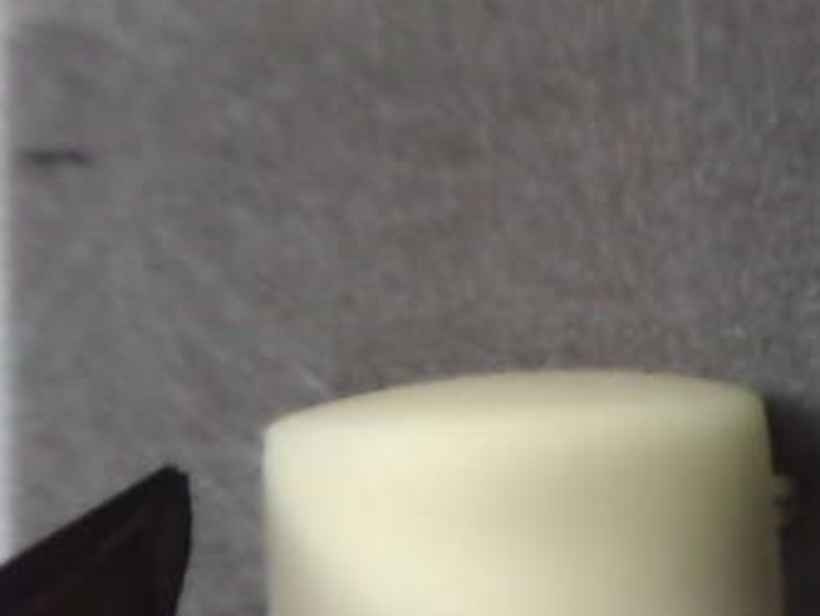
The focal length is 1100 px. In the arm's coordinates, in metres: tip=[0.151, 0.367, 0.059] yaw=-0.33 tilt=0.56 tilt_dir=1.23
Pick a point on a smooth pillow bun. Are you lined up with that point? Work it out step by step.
Smooth pillow bun: at (519, 548)
Spot straight below the gripper: (524, 502)
Gap right in the image ≈ -0.001 m
Gap up in the image ≈ -0.004 m
Image right, in the arm's axes = (cos(yaw), sin(yaw)) = (cos(-0.33), sin(-0.33)) = (0.946, -0.324)
Image up, in the arm's axes = (-sin(yaw), cos(yaw)) = (0.324, 0.946)
Move = gap right × image right + gap up × image up = -0.001 × (0.946, -0.324) + (-0.004) × (0.324, 0.946) = (-0.002, -0.003) m
Target = tip + move = (0.151, 0.367) + (-0.002, -0.003) = (0.149, 0.364) m
Distance to move = √((-0.002)² + (-0.003)²) = 0.004 m
Lined up (within 0.02 m)? 0.004 < 0.02, so yes
